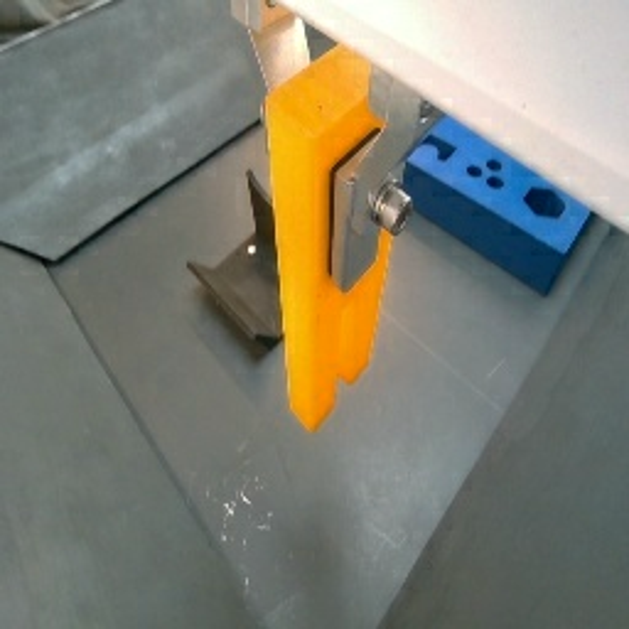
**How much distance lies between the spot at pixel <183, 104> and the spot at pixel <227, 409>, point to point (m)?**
0.389m

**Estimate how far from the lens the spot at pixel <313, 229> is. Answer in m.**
0.129m

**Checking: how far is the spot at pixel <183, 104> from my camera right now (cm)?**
58.5cm

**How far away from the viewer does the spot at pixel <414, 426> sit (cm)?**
36.0cm

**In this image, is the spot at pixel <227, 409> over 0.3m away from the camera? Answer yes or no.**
yes

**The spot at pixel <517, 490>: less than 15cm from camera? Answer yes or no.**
no

